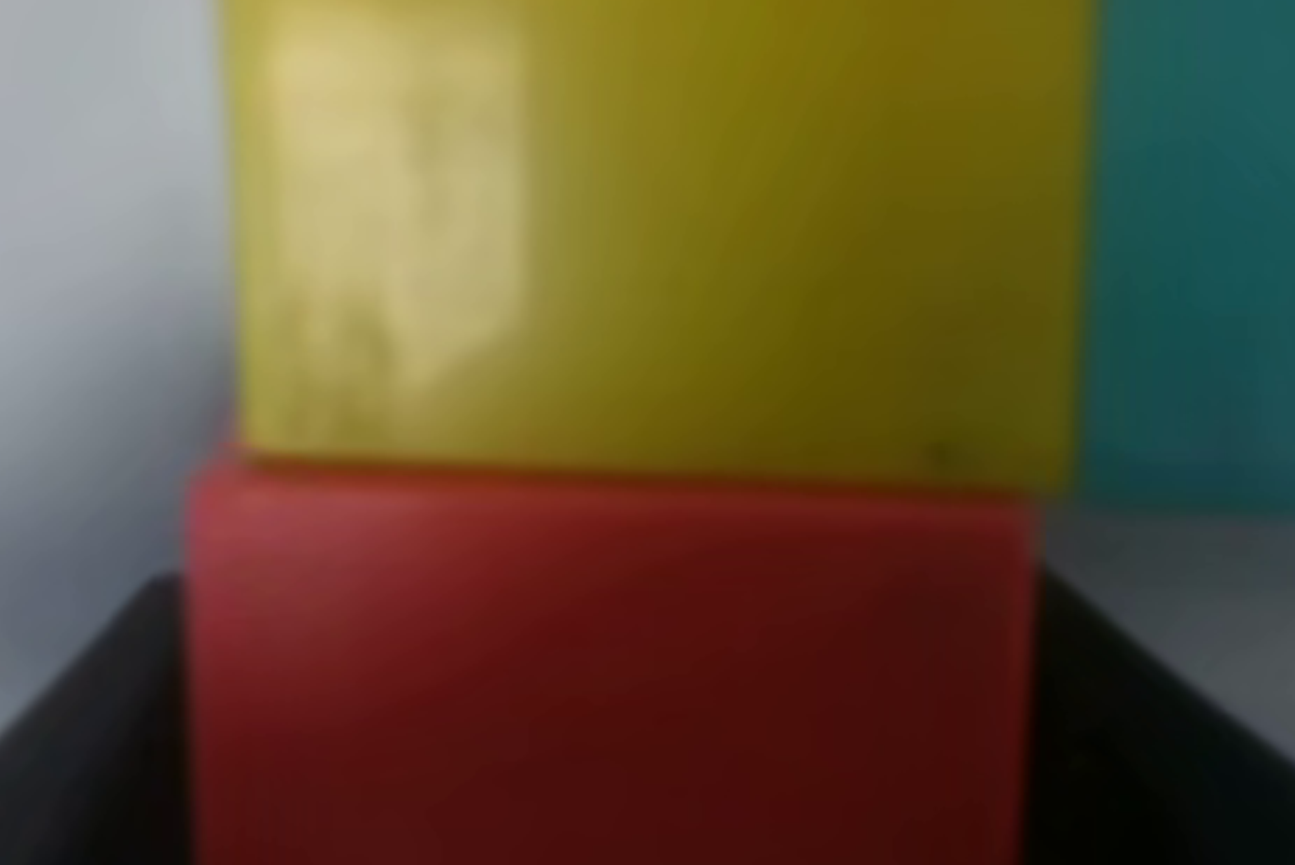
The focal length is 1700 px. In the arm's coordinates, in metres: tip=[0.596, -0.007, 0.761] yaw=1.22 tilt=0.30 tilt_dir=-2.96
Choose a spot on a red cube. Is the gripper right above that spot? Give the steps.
Red cube: pixel (608, 681)
Spot straight below the gripper: (550, 645)
Gap right in the image ≈ 0.005 m
Gap up in the image ≈ 0.008 m (as if seen from straight overhead; perspective puts the point's pixel below the landing spot)
Image right, in the arm's axes = (cos(yaw), sin(yaw)) = (cos(1.22), sin(1.22)) = (0.344, 0.939)
Image up, in the arm's axes = (-sin(yaw), cos(yaw)) = (-0.939, 0.344)
Move = gap right × image right + gap up × image up = 0.005 × (0.344, 0.939) + 0.008 × (-0.939, 0.344) = (-0.006, 0.007) m
Target = tip + move = (0.596, -0.007) + (-0.006, 0.007) = (0.590, 0.000) m
Length of the move = √((-0.006)² + 0.007²) = 0.009 m
Lined up (within 0.02 m)? 0.009 < 0.02, so yes
